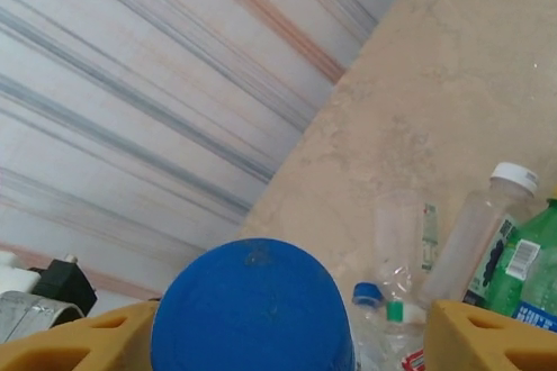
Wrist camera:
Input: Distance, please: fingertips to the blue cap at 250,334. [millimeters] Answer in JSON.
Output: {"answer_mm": 20}
